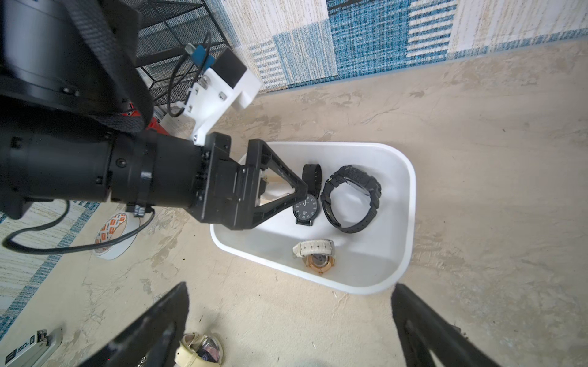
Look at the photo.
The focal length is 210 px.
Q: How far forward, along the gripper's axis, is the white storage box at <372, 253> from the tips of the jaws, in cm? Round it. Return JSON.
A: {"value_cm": 13}
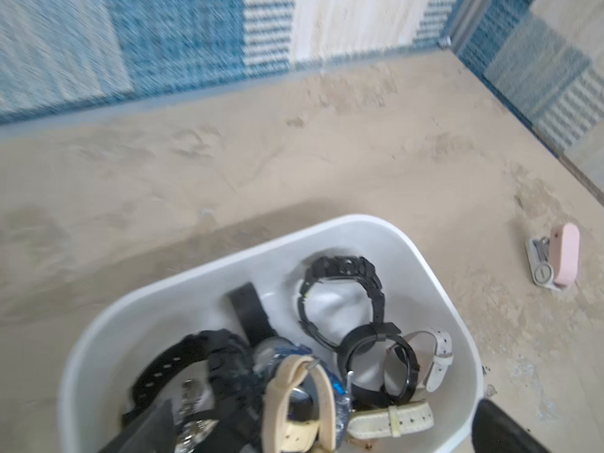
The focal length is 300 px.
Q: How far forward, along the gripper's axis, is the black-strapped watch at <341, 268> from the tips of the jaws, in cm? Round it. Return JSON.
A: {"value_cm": 14}
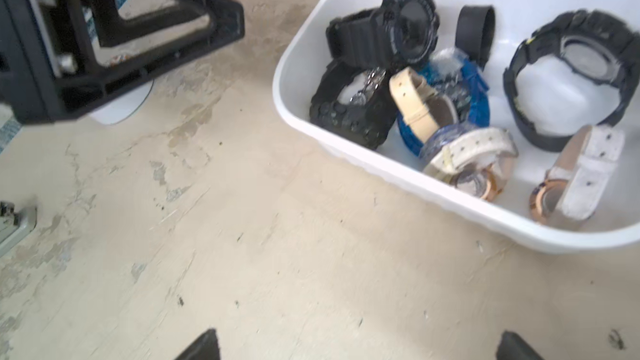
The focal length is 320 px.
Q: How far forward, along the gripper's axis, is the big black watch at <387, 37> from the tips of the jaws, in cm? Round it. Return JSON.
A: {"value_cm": 16}
